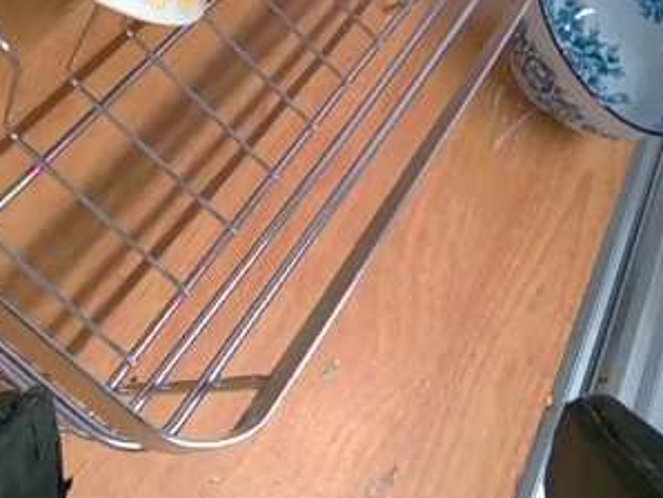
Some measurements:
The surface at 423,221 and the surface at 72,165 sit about 15.7 centimetres from each other.
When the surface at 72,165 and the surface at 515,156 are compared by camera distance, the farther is the surface at 515,156.
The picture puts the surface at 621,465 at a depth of 8.2 centimetres.
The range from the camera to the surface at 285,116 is 36.5 centimetres.
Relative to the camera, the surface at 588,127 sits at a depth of 42.1 centimetres.
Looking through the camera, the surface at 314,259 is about 35.2 centimetres away.
